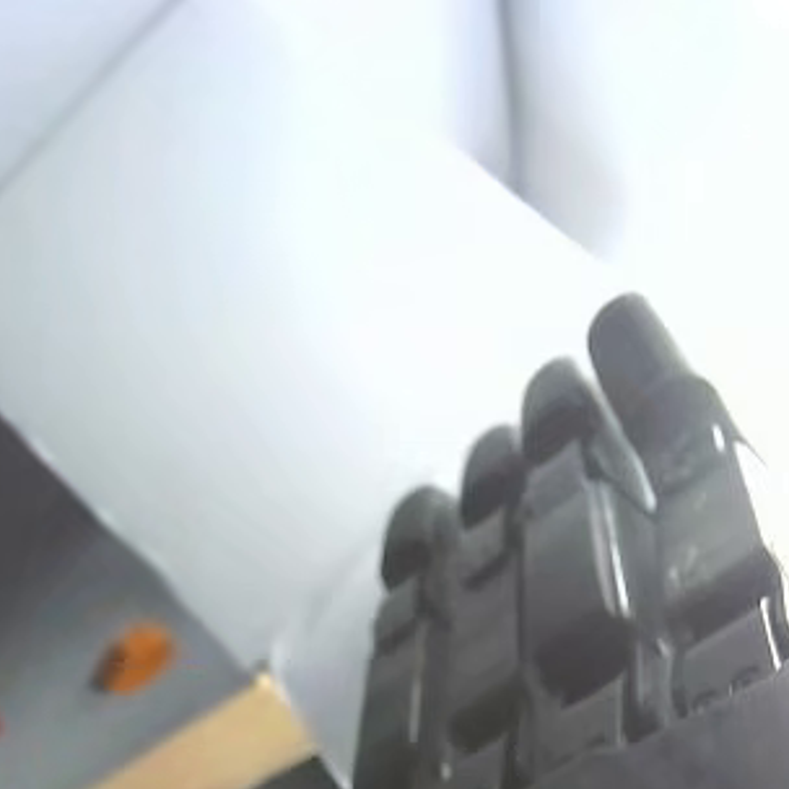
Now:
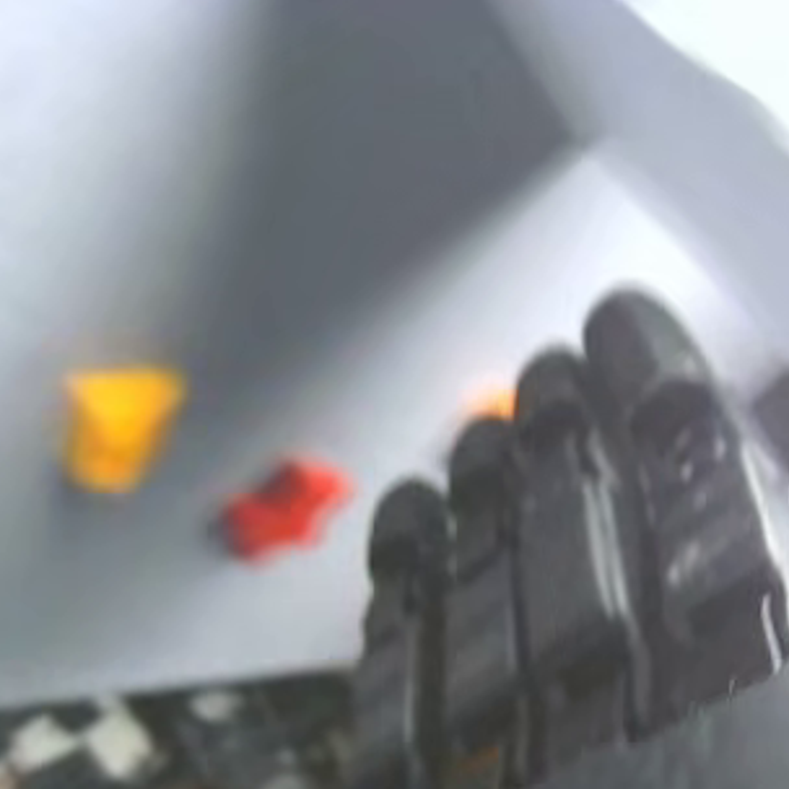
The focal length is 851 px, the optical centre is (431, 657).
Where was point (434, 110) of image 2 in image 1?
[23, 471]
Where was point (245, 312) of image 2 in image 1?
out of view
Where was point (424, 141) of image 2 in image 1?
[19, 489]
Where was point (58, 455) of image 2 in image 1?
out of view
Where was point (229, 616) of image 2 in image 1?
out of view
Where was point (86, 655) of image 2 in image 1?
out of view
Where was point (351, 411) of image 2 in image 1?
out of view
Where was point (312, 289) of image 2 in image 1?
out of view
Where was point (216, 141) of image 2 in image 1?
out of view
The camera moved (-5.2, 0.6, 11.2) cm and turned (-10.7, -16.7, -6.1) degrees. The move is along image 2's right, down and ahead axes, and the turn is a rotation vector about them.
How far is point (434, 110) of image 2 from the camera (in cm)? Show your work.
In image 1: (23, 471)
Lens distortion: small
Corrected for the turn = (23, 471) rotated by (10.7, 16.7, 6.1) degrees = (311, 290)
Shift in y = 290 - 110 = 180 px
Pixels from centre = 290 - 657 = -367 px
Depth = (focal length * move down - pixels from centre * move ahead) / shift = (851 * 0.6 - (-367) * 11.2) / 180 = (510.6 - (-4110.4)) / 180 = 4621 / 180 = 25.7 cm
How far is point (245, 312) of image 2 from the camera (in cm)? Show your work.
In image 1: out of view, so can't triangulate
Depth by eye ≈ 28.5 cm
